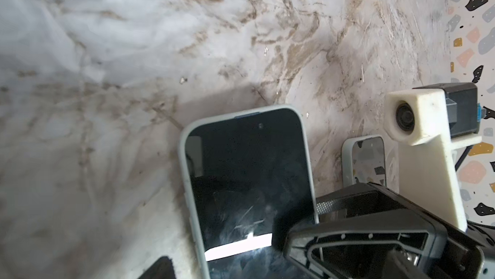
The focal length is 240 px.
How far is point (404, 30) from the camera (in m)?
0.38
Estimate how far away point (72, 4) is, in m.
0.10
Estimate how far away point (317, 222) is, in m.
0.15
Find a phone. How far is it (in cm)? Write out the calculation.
Position in the image: (247, 188)
Opposite edges: (193, 238), (314, 218)
Size in the image = √((314 - 193)² + (238 - 218)²) = 123 px
Actual size ≈ 7.0 cm
Distance = focal length × actual size / size in the image = 240 × 7.0 / 123 = 13.7 cm
